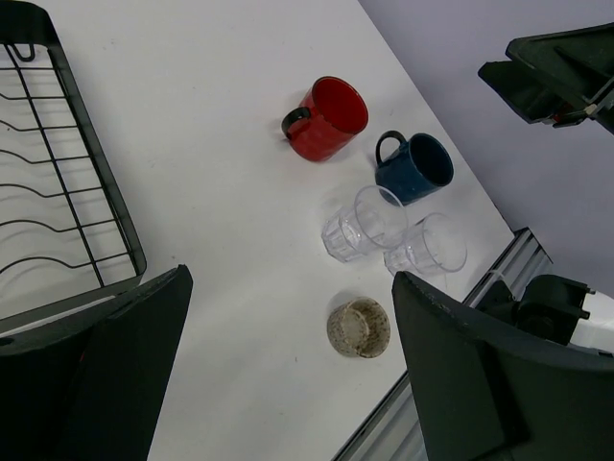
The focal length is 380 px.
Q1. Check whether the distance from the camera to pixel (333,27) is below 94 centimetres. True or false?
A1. true

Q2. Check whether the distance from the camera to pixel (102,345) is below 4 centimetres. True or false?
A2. false

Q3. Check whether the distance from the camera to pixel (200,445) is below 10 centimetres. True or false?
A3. false

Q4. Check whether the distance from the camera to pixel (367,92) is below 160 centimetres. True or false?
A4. true

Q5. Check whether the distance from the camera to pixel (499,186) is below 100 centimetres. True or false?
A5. true

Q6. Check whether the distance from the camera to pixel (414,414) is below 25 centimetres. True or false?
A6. false

